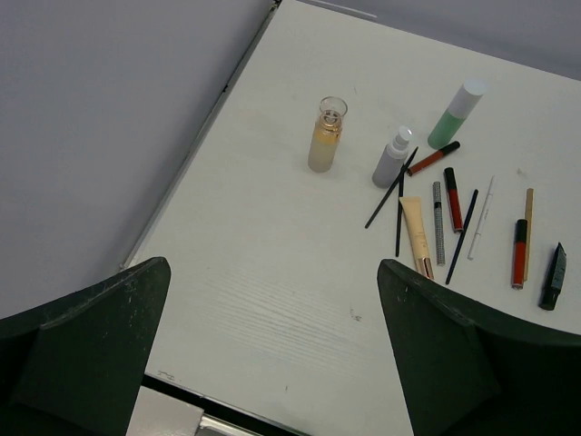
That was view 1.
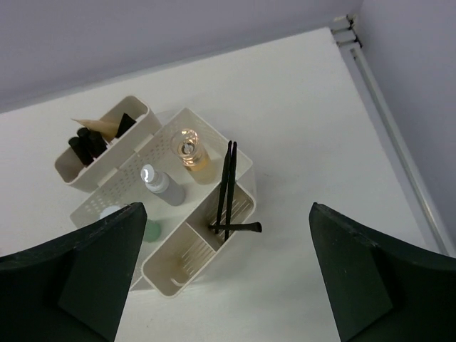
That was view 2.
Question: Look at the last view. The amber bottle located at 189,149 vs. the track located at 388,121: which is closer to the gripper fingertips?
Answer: The amber bottle

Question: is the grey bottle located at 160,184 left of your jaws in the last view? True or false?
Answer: True

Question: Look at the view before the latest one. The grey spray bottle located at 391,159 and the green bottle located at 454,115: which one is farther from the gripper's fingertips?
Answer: The green bottle

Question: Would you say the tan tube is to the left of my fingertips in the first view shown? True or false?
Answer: False

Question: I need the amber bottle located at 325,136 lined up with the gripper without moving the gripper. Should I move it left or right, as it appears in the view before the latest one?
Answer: Left

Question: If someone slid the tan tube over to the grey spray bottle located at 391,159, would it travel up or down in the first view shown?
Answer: Up

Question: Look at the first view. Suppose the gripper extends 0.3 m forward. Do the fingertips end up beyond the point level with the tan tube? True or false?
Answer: True

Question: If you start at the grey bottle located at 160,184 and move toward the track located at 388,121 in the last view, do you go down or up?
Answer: Up

